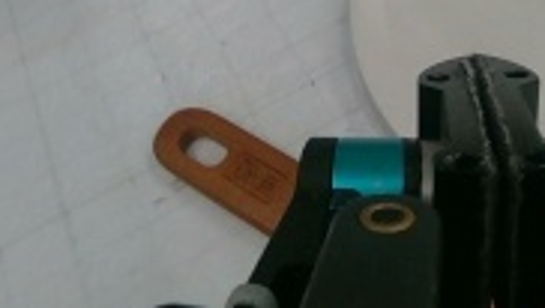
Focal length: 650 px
**Along the viewing direction, how far away is the spot at pixel column 372, row 31, in millimetres? Answer in a sentence.**
It's 227 mm away.

**For this image, determine the depth of the spot at pixel column 34, row 55. Report lengths in millimetres. Answer in a sentence.**
The depth is 285 mm.

**For this image, determine the depth of the spot at pixel column 241, row 109. Report lengths in millimetres. Tell me briefly.**
Estimated at 241 mm.

**Q: distance between the spot at pixel column 507, row 118 and the spot at pixel column 309, row 10, in millimetres? Tell me briefly.**
~186 mm

**What is the range offset of the spot at pixel column 456, row 4 behind the spot at pixel column 507, row 118, in millimetres? Tell me briefly.**
Around 146 mm, I think.

**Seen from the camera, which is farther off, the spot at pixel column 309, row 10 or the spot at pixel column 235, row 264? Answer in a sentence.**
The spot at pixel column 309, row 10 is further away.

